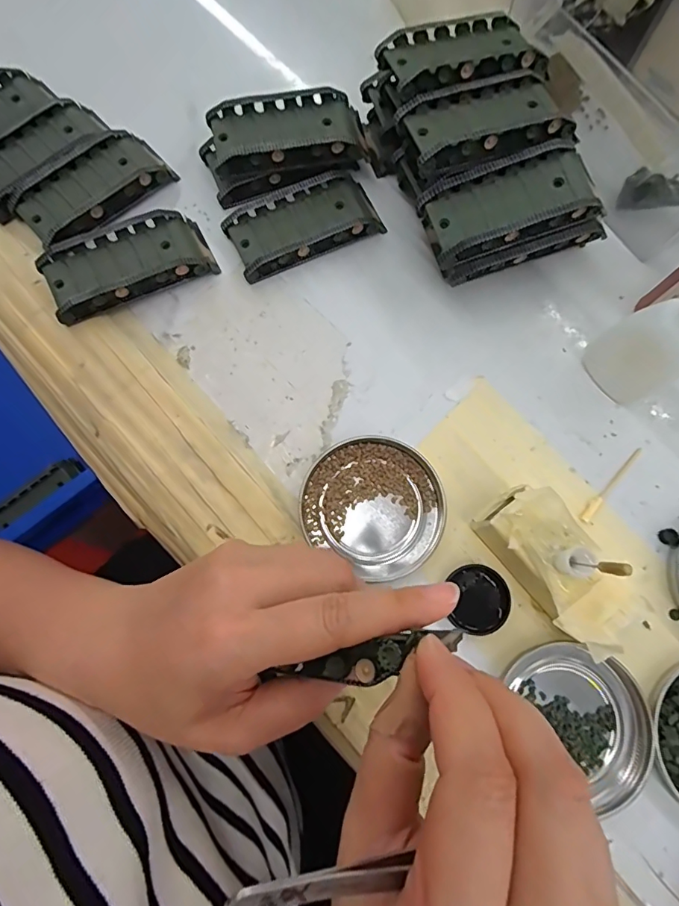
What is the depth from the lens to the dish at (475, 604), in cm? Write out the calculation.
Edge pixels: (478, 564), (478, 636)
Actual span parallel to the image plane ≈ 3.9 cm
Span in pixels = 636 - 564 = 72 px
Focal length ≈ 470 px
Depth = focal length × actual span / span in pixels = 470 × 3.9 / 72 = 25.5 cm
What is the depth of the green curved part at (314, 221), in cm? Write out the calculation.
Edge pixels: (235, 248), (368, 197)
Actual span parallel to the image plane ≈ 9.2 cm
Span in pixels = √((368 - 235)² + (248 - 197)²) = 142 px
Depth = focal length × actual span / span in pixels = 470 × 9.2 / 142 = 30.5 cm
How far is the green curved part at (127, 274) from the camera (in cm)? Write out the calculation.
Edge pixels: (49, 290), (202, 234)
Actual span parallel to the image plane ≈ 10.0 cm
Span in pixels = √((202 - 49)² + (290 - 234)²) = 163 px
Depth = focal length × actual span / span in pixels = 470 × 10.0 / 163 = 28.8 cm
